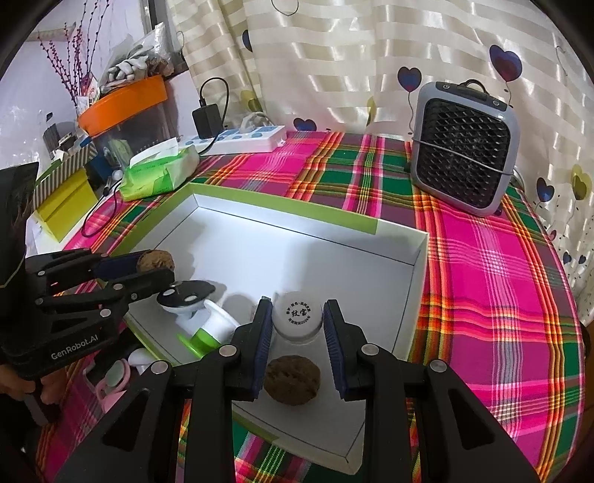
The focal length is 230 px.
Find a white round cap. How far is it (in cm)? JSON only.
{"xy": [297, 311], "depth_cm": 11.4}
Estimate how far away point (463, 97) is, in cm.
13.2
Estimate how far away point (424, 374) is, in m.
0.062
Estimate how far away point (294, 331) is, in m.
0.108
